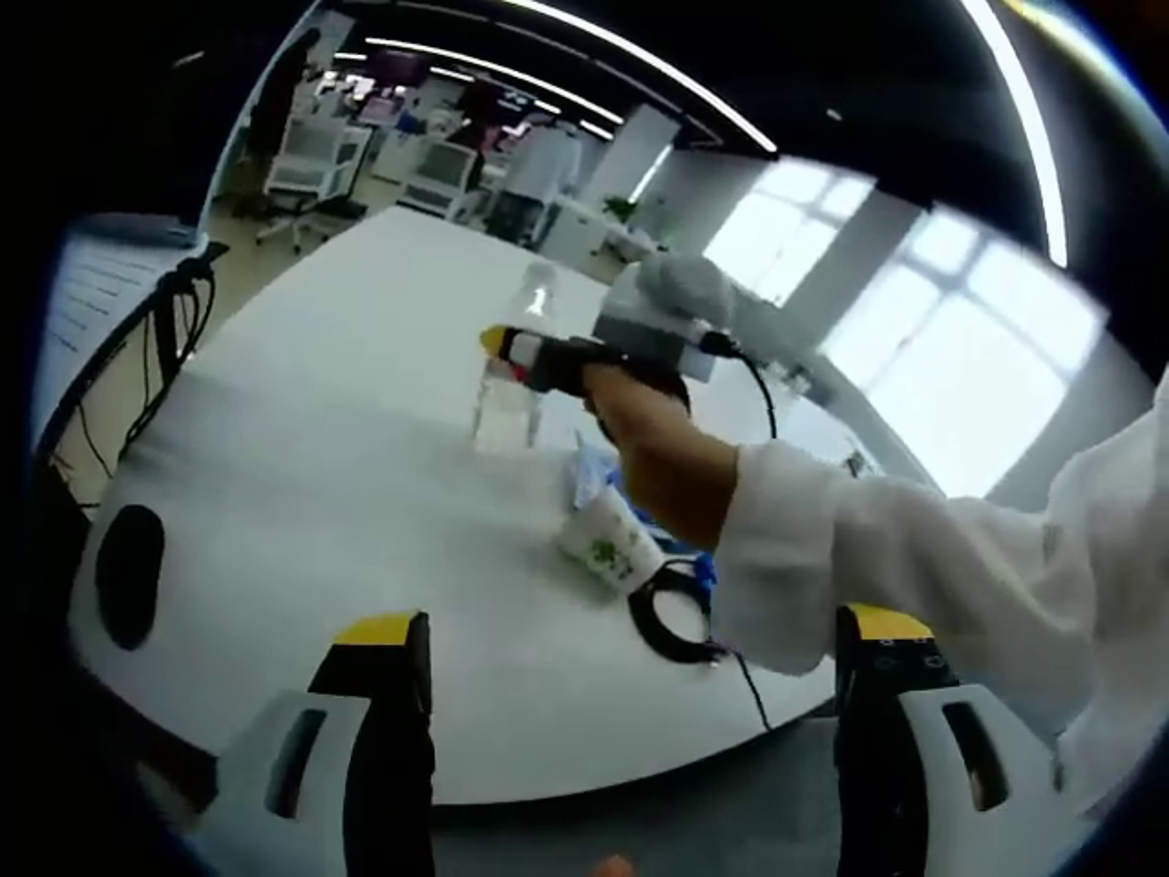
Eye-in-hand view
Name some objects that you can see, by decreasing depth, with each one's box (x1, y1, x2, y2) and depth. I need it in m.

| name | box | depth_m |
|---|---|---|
| green potted plant | [605, 195, 637, 225] | 3.180 |
| white office chair | [396, 141, 477, 221] | 1.910 |
| clear plastic bottle | [471, 261, 557, 455] | 0.327 |
| coiled black cable | [628, 559, 773, 731] | 0.314 |
| white paper cup | [557, 484, 665, 594] | 0.308 |

